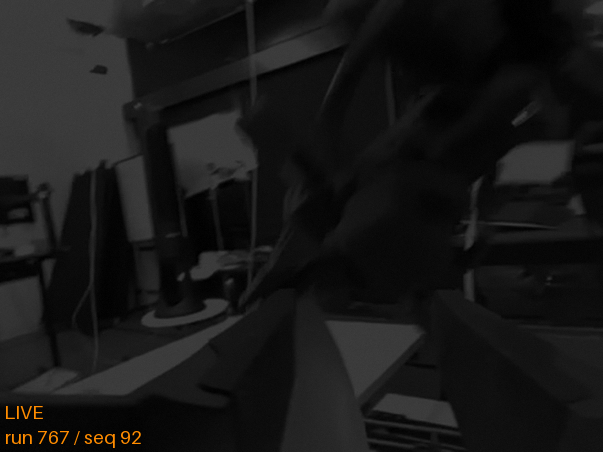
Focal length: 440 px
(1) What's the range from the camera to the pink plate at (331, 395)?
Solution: 1.1 ft
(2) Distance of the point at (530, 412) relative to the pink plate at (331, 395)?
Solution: 0.9 ft
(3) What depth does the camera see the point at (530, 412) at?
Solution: 0.2 ft
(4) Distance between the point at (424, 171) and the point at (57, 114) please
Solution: 16.4 ft
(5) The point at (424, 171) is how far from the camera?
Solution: 0.7 ft
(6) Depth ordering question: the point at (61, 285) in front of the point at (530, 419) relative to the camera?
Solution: no
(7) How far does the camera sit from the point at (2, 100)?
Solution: 13.6 ft
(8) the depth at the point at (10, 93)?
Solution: 13.7 ft
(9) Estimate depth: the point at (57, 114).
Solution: 14.5 ft
